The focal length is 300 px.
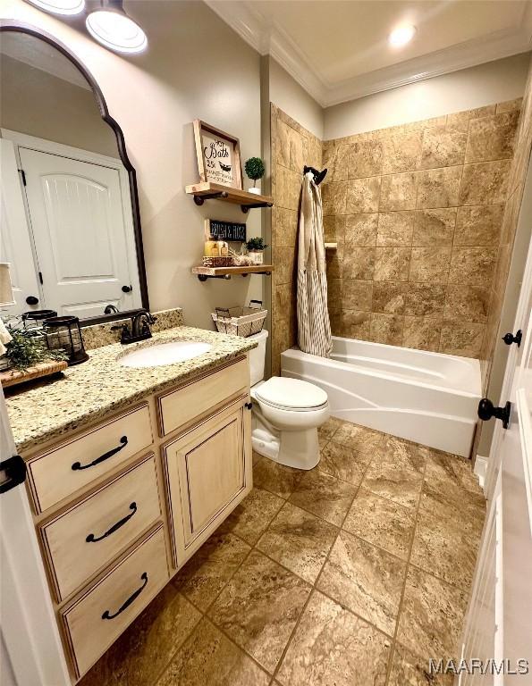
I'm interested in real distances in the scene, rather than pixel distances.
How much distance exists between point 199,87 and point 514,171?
196cm

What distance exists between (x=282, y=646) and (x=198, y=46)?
104 inches

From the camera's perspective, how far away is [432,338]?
262 centimetres

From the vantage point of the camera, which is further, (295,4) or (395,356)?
(395,356)

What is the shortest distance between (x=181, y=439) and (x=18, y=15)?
1.49 m

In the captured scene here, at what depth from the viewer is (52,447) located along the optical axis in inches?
28.7

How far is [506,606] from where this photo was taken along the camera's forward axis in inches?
16.2

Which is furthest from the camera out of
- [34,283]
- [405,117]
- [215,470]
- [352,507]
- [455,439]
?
[405,117]

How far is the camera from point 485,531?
0.80 meters

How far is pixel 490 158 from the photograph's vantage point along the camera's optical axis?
2.20 meters

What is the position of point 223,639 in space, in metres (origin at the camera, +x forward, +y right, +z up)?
(1.08, -0.15, -1.05)

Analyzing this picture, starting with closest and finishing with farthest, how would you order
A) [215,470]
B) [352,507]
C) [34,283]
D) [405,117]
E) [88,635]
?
[88,635] → [34,283] → [215,470] → [352,507] → [405,117]

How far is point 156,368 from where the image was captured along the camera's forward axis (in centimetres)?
107

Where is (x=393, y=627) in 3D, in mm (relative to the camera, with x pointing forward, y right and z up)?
(1104, 463, -1032)

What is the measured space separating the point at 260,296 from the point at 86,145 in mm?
1383

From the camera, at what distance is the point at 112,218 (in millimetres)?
1302

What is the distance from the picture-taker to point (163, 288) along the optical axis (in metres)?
1.59

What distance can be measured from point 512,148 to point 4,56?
2.82 meters

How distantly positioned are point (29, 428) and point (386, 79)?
10.4 feet

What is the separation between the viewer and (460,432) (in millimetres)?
1988

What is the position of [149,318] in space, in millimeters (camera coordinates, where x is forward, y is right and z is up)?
(1461, -557, 118)

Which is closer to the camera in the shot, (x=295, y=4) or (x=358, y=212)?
(x=295, y=4)

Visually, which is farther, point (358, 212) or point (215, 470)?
point (358, 212)
